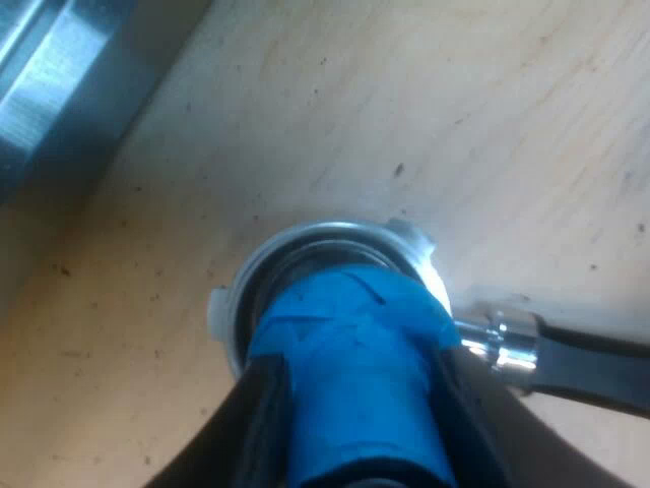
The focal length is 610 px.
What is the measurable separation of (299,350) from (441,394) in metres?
0.030

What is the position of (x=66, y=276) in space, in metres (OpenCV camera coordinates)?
(-0.080, 0.005, 0.186)

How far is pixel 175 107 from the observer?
18.9 centimetres

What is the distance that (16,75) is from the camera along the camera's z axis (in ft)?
0.440

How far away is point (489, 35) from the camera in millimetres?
201

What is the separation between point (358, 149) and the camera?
0.196 m

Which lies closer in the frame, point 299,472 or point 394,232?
point 299,472

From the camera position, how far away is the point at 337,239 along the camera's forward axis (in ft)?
0.549

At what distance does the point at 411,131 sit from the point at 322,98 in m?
0.030

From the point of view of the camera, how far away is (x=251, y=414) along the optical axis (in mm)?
91

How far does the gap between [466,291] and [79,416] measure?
126mm

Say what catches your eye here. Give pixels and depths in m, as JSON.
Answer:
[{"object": "metal holder", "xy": [305, 244], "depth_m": 0.165}, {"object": "machine", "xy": [61, 71], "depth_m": 0.138}, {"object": "blue tamper", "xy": [350, 346], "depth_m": 0.115}]

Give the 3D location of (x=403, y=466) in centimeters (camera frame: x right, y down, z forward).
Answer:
(0.9, 2.8, 8.3)

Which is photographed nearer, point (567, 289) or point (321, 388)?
point (321, 388)

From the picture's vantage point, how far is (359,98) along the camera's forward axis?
0.196 meters

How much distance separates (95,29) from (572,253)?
0.155 meters

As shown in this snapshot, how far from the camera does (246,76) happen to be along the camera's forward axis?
19.2 cm

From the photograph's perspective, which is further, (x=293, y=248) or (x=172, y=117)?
(x=172, y=117)
